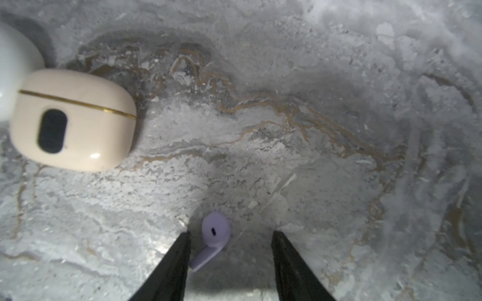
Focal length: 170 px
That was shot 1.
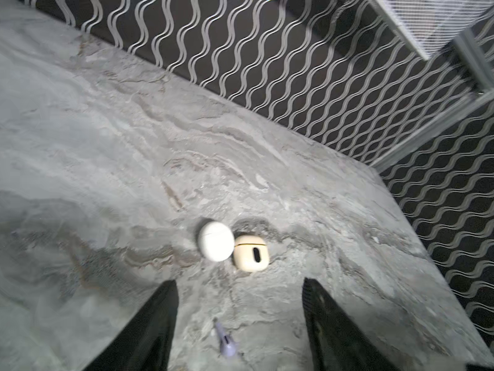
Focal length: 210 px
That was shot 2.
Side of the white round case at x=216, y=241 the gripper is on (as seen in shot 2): right
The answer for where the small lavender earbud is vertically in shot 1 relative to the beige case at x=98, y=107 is down.
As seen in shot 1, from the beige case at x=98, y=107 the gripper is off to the right.
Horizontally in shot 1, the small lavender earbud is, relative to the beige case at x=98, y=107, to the right.
